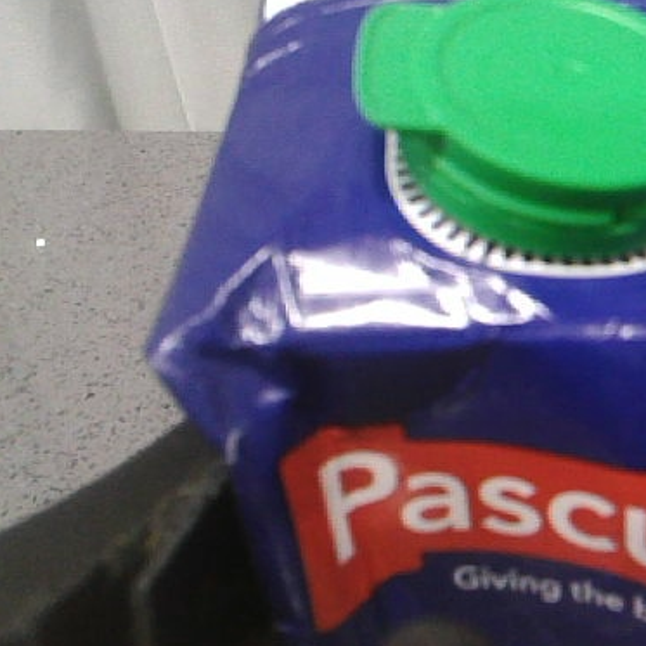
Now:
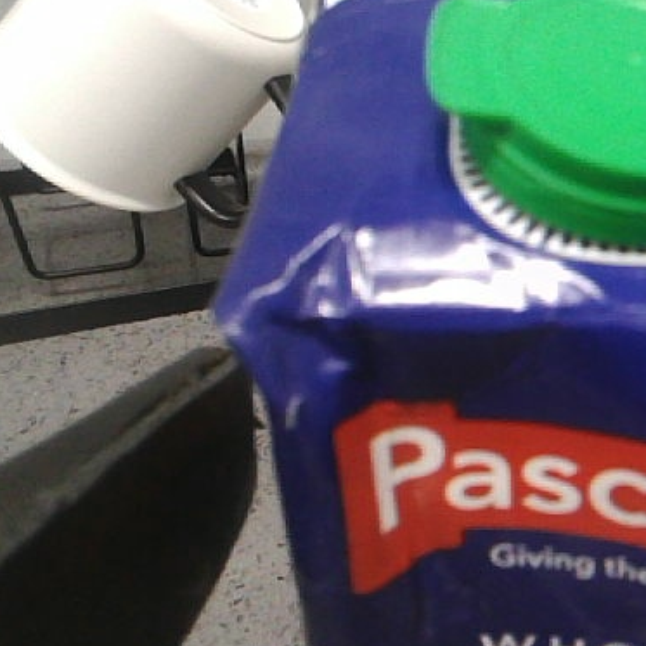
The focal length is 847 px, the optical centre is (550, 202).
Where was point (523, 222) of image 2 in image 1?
moved
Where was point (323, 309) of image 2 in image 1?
moved
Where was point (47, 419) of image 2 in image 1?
out of view
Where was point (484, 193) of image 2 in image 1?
moved
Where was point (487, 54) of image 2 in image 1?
moved
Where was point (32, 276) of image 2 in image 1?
out of view
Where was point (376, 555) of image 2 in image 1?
moved
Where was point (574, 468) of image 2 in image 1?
moved
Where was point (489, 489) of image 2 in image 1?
moved
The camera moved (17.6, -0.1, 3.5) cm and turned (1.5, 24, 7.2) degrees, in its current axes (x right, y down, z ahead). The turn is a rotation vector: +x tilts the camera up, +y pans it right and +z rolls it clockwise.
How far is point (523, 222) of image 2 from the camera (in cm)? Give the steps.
Match in image 1: it moved, so can't triangulate
Depth ≈ 6.5 cm
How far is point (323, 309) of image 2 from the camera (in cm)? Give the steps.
Match in image 1: it moved, so can't triangulate
Depth ≈ 6.0 cm
